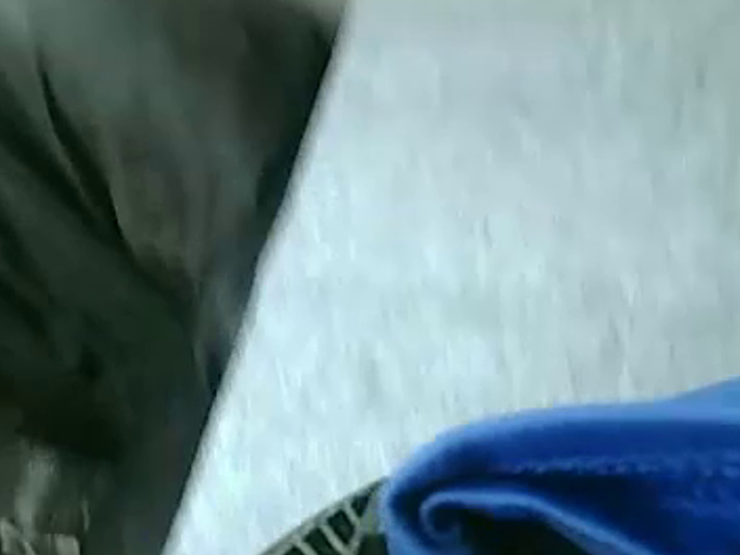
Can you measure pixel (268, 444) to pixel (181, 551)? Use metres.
0.075 m.

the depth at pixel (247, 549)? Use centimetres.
47.9 cm.

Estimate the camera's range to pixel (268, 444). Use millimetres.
498 mm.

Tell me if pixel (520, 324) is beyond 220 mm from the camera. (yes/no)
Yes.

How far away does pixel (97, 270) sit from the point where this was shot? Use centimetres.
82.0 cm.

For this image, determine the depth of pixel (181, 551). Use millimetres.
508 mm.

